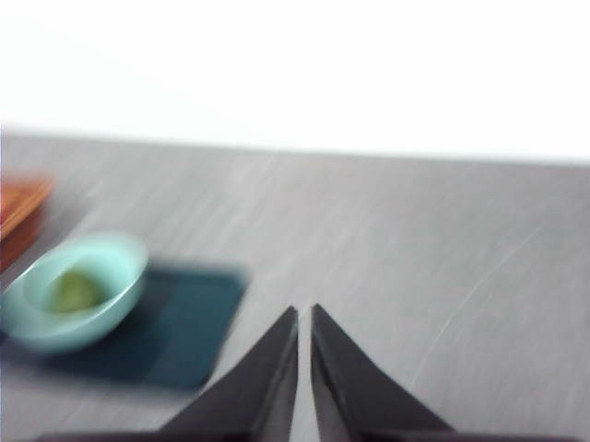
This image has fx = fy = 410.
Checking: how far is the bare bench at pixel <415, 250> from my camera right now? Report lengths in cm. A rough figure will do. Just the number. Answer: 54
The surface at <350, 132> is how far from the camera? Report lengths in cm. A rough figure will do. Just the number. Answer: 79
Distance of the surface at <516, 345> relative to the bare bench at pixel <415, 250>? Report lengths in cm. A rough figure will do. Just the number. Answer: 16
